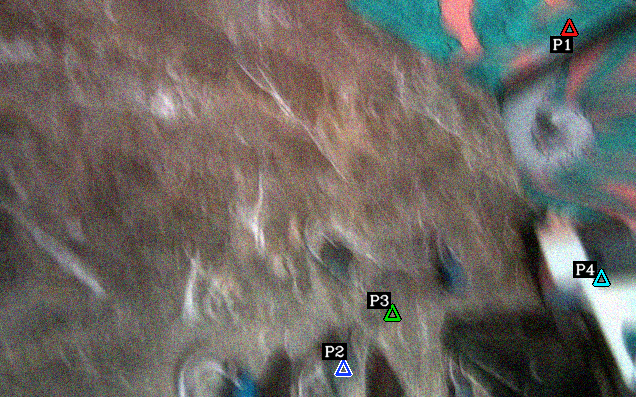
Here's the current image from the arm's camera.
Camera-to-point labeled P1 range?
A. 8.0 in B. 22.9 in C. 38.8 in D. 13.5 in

B.

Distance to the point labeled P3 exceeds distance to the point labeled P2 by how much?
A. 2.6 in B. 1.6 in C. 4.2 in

A.

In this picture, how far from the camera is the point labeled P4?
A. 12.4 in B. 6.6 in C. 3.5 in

B.

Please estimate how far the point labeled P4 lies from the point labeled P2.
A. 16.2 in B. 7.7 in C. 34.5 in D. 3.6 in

B.

